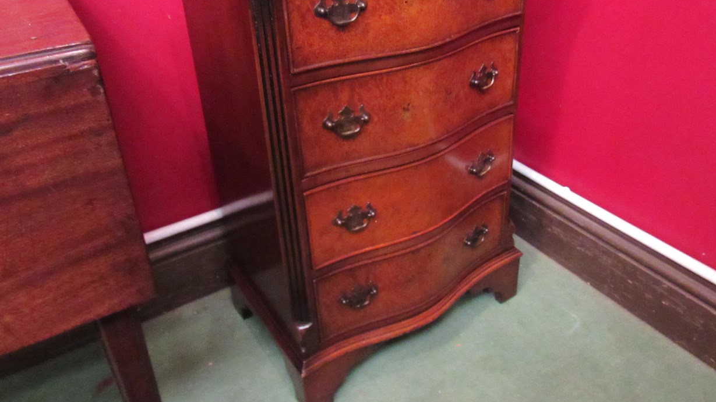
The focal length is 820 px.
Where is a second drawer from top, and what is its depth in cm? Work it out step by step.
Pixel: (402, 105)
Edges: (299, 140), (515, 66)
Span in pixels = √((515 - 299)² + (140 - 66)²) = 228 px
Real span ≈ 35.3 cm
Depth = focal length × real span / span in pixels = 820 × 35.3 / 228 = 127.0 cm
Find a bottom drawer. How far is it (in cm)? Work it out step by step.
Pixel: (410, 273)
Edges: (320, 321), (505, 221)
Span in pixels = √((505 - 320)² + (321 - 221)²) = 210 px
Real span ≈ 36.6 cm
Depth = focal length × real span / span in pixels = 820 × 36.6 / 210 = 142.9 cm
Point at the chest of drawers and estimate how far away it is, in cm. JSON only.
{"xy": [358, 106], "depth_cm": 122.9}
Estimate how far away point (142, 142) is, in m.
1.536
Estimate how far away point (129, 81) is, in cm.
148.7
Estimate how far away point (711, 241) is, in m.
1.471
